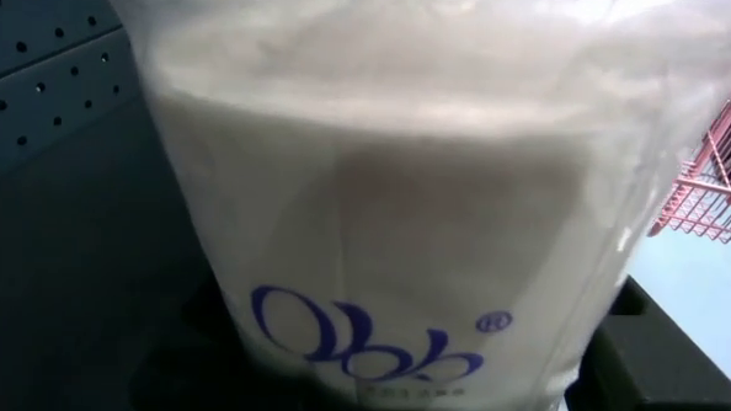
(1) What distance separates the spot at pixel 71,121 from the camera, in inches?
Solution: 10.9 in.
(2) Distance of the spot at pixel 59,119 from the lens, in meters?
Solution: 0.271 m.
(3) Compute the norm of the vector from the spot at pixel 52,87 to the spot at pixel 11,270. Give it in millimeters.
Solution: 130 mm.
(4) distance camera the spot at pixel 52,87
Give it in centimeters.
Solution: 26.3 cm.
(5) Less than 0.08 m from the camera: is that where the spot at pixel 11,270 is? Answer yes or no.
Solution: No.
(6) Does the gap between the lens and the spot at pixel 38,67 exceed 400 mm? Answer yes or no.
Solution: No.
